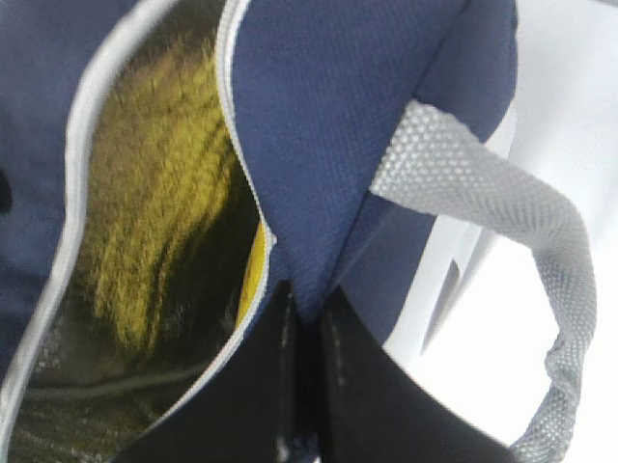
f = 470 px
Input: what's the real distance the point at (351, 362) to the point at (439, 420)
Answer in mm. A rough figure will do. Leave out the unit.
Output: 20
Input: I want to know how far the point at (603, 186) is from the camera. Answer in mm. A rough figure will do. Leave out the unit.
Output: 327
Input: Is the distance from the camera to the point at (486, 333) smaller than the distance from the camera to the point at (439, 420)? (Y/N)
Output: N.
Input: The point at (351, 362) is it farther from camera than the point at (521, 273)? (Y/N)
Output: N.
